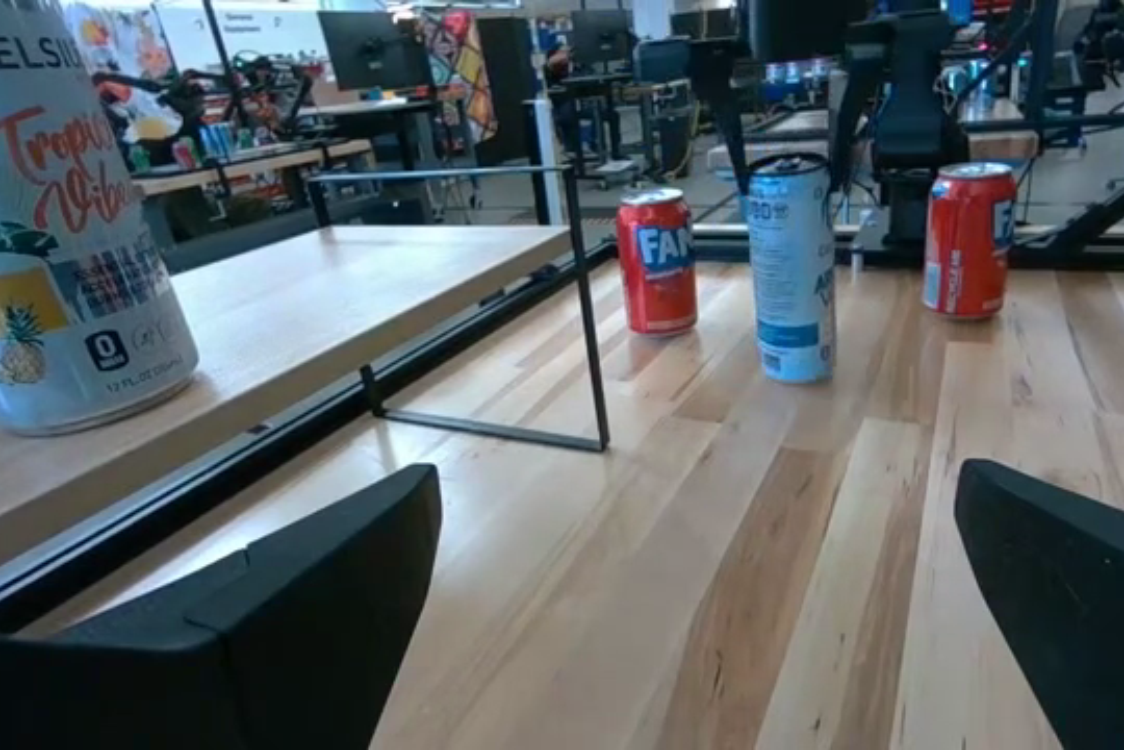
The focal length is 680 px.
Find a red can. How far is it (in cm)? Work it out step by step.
Pixel: (973, 196)
Edges: (963, 318), (974, 164)
Span in pixels = sqrt((974 - 963)**2 + (318 - 164)**2) = 154 px
Real span ~ 12.5 cm
Depth = focal length * real span / span in pixels = 680 * 12.5 / 154 = 55.2 cm
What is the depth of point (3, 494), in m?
0.167
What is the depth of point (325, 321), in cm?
27.0
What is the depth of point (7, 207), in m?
0.169
